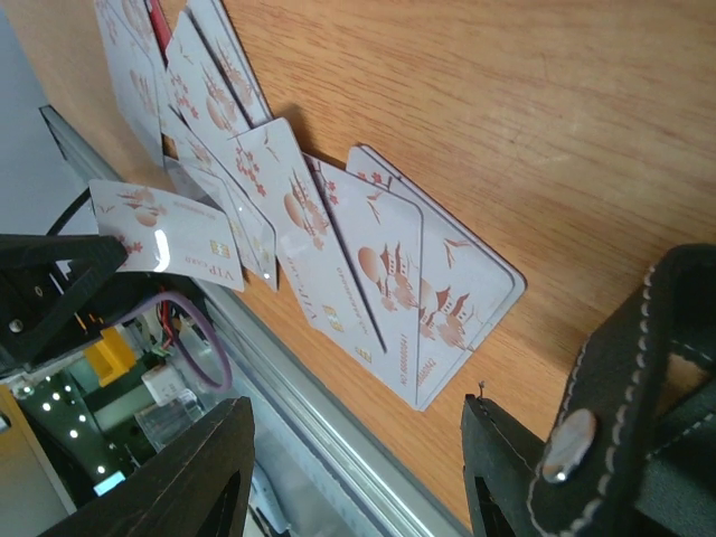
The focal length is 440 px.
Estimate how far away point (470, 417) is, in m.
0.092
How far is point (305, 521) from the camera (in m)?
0.486
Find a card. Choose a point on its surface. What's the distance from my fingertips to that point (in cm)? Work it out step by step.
Where the fingertips would meet: at (357, 421), depth ≈ 9.5 cm
Card: at (172, 234), depth ≈ 24.7 cm
Forward = object depth - fingertip depth = 24.7 - 9.5 = 15.2 cm
Right of the fingertips ≈ -10.3 cm
Down from the fingertips ≈ -5.1 cm
Total distance = √(forward² + right² + down²) = √(15.2² + (-10.3)² + (-5.1)²) = 19.1 cm
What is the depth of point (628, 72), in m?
0.061
